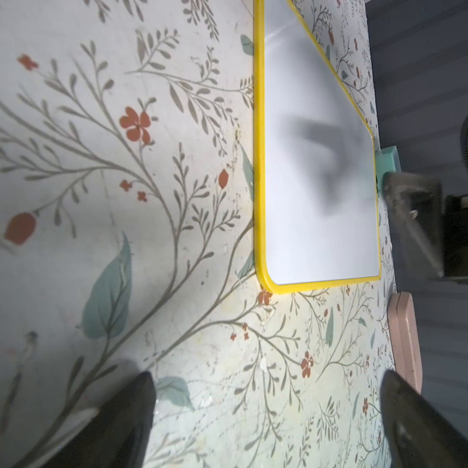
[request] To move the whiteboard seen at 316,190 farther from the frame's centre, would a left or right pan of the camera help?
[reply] left
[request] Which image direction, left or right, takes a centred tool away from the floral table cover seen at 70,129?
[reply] right
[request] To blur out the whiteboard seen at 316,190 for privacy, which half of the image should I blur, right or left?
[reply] right
